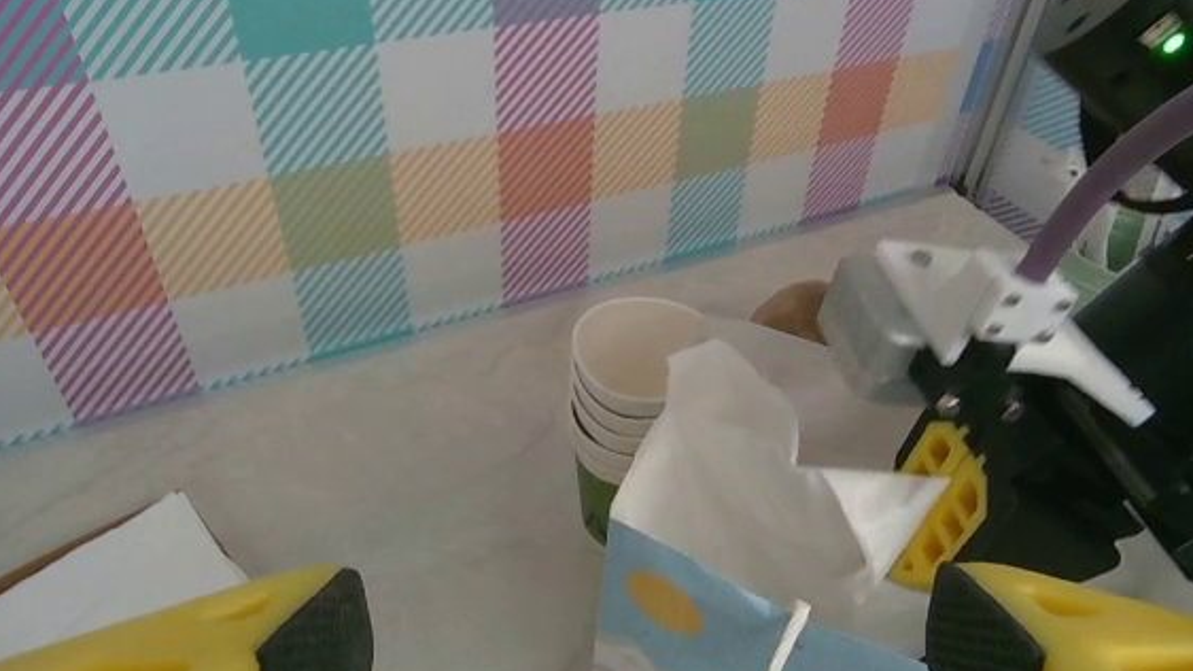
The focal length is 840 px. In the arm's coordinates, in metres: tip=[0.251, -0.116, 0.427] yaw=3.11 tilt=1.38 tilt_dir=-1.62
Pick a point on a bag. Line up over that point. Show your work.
Bag: at (710, 483)
Going straight down, the gripper lands: below the picture
Gap right in the picture ≈ 0.034 m
Gap up in the picture ≈ 0.135 m
Picture right, in the arm's axes = (cos(yaw), sin(yaw)) = (cos(3.11), sin(3.11)) = (-1.000, 0.032)
Picture up, in the arm's axes = (-sin(yaw), cos(yaw)) = (-0.032, -1.000)
Move = gap right * picture right + gap up * picture up = 0.034 * (-1.000, 0.032) + 0.135 * (-0.032, -1.000) = (-0.038, -0.134) m
New position = tip + move = (0.251, -0.116) + (-0.038, -0.134) = (0.213, -0.250) m
Distance to move = sqrt((-0.038)^2 + (-0.134)^2) = 0.139 m
Lined up before moving (within 0.02 m)? 0.139 >= 0.02, so no
